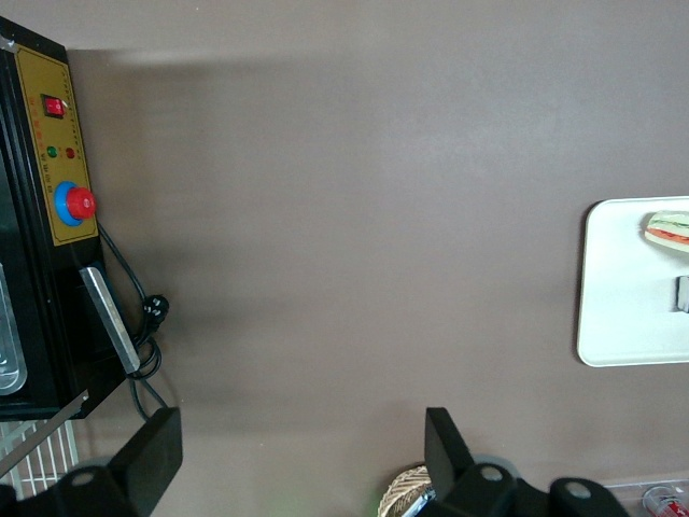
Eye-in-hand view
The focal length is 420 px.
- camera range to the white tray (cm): 63.5
